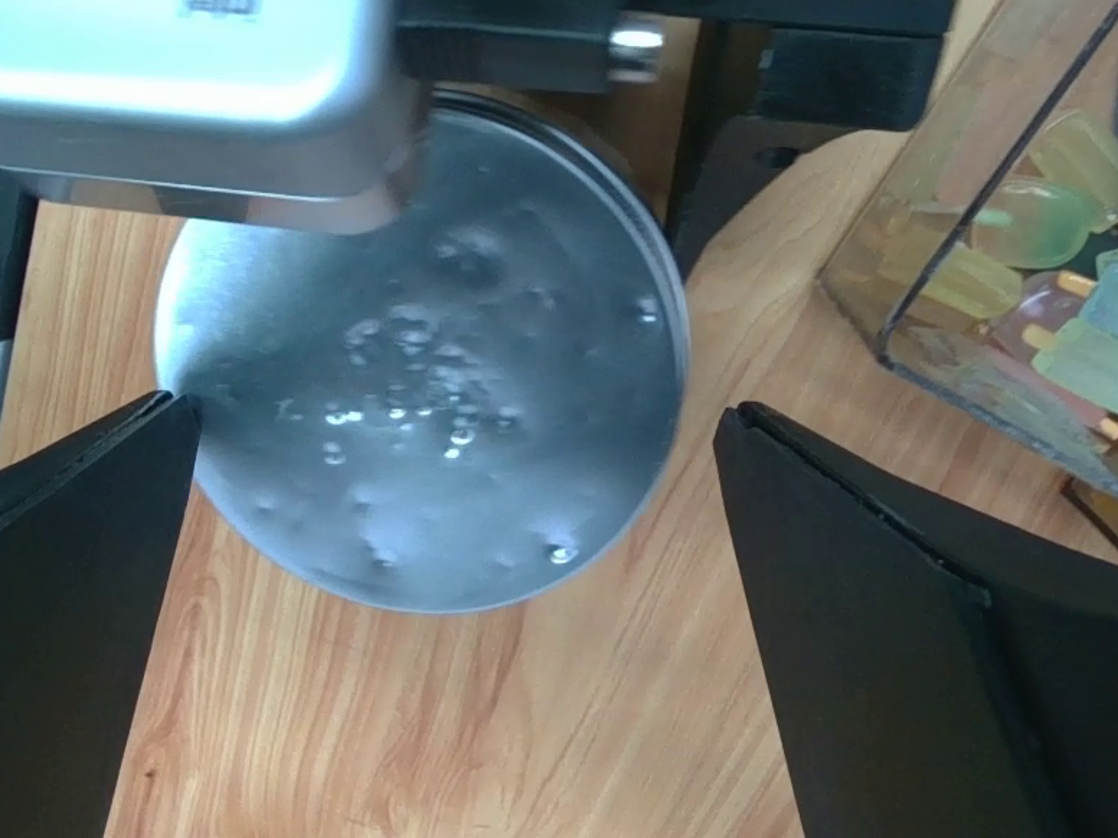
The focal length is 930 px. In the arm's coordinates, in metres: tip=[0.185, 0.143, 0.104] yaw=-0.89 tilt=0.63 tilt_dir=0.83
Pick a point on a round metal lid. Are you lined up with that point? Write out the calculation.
Round metal lid: pixel (425, 365)
Where the gripper would land, going straight down: (450, 424)
Gap right in the picture ≈ -0.003 m
Gap up in the picture ≈ 0.010 m
Picture right, in the arm's axes = (cos(yaw), sin(yaw)) = (cos(-0.89), sin(-0.89)) = (0.629, -0.777)
Picture up, in the arm's axes = (-sin(yaw), cos(yaw)) = (0.777, 0.629)
Move = gap right × picture right + gap up × picture up = -0.003 × (0.629, -0.777) + 0.010 × (0.777, 0.629) = (0.006, 0.009) m
Goal = tip + move = (0.185, 0.143) + (0.006, 0.009) = (0.191, 0.152) m
Length of the move = √(0.006² + 0.009²) = 0.011 m
Lined up (within 0.02 m)? 0.011 < 0.02, so yes
